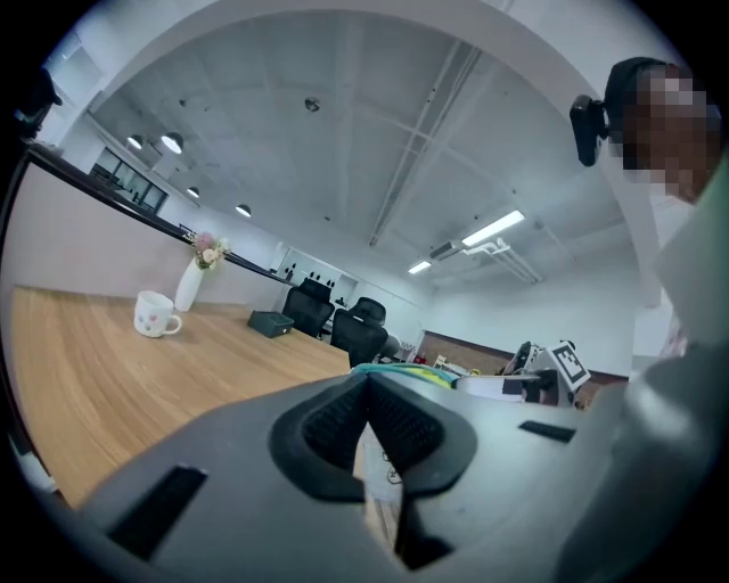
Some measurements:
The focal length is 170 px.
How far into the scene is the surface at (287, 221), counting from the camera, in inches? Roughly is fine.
Looks like 200 in.
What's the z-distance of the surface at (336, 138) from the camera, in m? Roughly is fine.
The depth is 2.36 m.
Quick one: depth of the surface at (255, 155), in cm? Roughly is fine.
It's about 321 cm away.
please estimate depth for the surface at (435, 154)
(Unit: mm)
I'd say 1894 mm.
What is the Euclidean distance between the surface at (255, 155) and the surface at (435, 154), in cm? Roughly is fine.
Looks like 417 cm.
